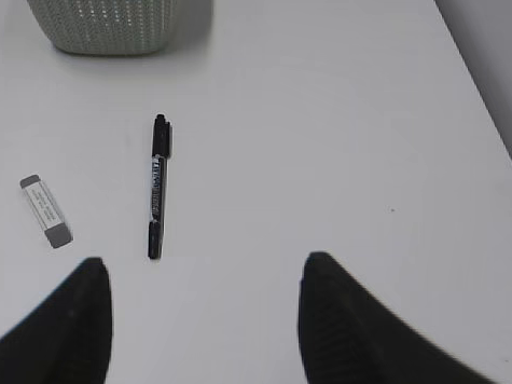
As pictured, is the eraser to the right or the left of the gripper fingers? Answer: left
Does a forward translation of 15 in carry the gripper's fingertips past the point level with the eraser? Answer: yes
